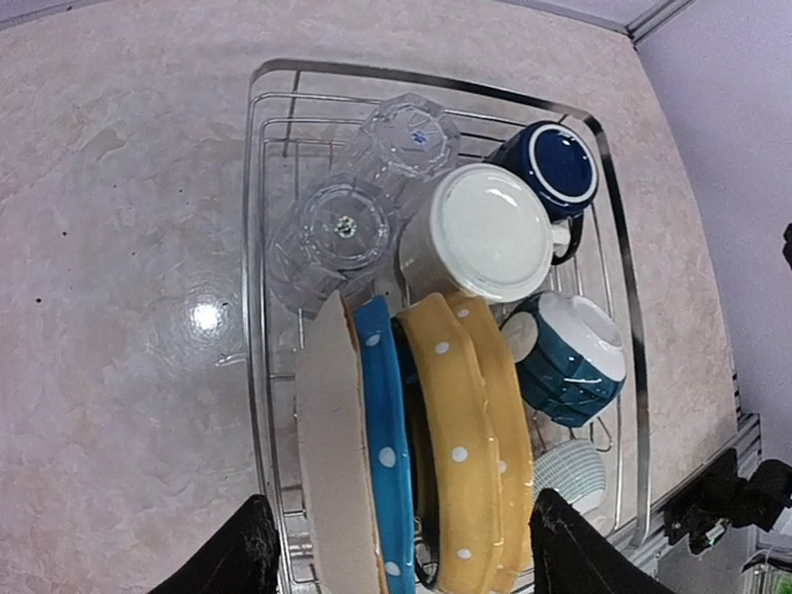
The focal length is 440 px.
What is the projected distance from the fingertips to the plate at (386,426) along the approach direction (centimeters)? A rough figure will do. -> About 6cm along the axis.
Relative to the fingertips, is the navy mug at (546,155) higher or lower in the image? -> The navy mug at (546,155) is higher in the image.
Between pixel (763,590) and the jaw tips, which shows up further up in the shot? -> In the shot, the jaw tips appear further up.
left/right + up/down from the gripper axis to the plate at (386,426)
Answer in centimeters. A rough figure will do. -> The gripper should go 1cm left and 3cm down.
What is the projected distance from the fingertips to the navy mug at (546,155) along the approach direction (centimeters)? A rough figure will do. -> About 27cm along the axis.
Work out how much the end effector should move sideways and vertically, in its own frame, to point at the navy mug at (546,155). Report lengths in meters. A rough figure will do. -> Go 0.12m right and 0.05m up.
